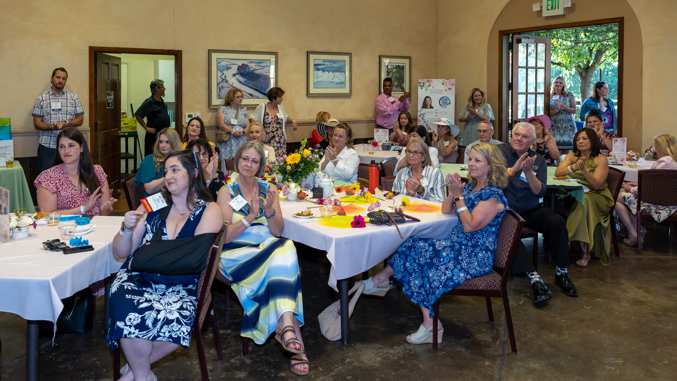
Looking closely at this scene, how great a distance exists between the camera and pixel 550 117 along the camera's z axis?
9398 mm

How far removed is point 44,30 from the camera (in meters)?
7.15

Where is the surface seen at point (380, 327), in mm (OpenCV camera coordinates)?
(287, 942, 3654)

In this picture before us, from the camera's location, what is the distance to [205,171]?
4.40 meters

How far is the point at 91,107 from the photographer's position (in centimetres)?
755

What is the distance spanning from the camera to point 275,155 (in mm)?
7102

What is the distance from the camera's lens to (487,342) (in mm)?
3424

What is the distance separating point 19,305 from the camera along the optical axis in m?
2.34

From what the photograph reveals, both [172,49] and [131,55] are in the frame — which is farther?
[131,55]

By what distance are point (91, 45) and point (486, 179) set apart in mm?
6247

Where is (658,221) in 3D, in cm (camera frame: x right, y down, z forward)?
(316, 31, 526)

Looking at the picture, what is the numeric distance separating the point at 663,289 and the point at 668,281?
238 mm

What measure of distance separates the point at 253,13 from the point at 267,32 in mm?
363

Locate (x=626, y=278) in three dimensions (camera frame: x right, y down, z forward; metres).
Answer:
(2.52, 0.77, 4.64)

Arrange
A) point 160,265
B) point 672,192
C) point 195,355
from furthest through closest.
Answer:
point 672,192 → point 195,355 → point 160,265

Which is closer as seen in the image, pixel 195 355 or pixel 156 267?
pixel 156 267

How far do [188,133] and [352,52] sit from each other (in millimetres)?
4997

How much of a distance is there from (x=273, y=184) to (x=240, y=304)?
995 millimetres

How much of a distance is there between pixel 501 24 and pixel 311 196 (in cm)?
677

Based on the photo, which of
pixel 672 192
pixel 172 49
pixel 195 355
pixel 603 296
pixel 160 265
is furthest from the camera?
pixel 172 49

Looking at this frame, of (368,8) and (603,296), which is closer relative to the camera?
(603,296)

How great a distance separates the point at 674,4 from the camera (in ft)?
25.0

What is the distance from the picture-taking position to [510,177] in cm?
453
